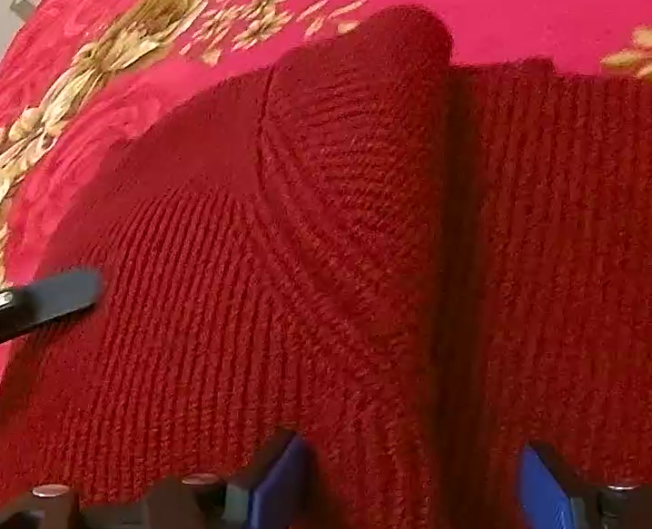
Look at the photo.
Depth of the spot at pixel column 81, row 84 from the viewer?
27.1 in.
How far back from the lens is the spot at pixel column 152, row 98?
About 21.1 in from the camera.
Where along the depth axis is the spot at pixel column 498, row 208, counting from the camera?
7.2 in, roughly.
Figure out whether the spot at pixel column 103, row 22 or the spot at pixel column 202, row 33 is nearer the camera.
It looks like the spot at pixel column 202, row 33 is nearer.
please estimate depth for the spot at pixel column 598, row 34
Its depth is about 11.0 in.
